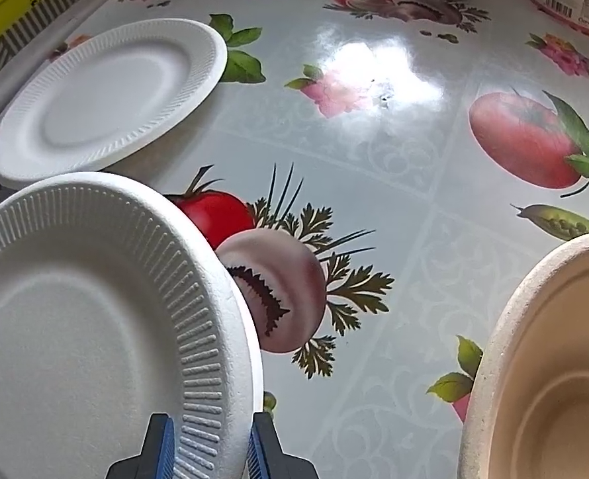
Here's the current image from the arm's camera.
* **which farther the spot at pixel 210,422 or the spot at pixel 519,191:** the spot at pixel 519,191
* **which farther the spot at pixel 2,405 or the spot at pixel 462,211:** the spot at pixel 462,211
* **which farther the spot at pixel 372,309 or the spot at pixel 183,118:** the spot at pixel 183,118
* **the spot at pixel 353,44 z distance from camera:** 10 in
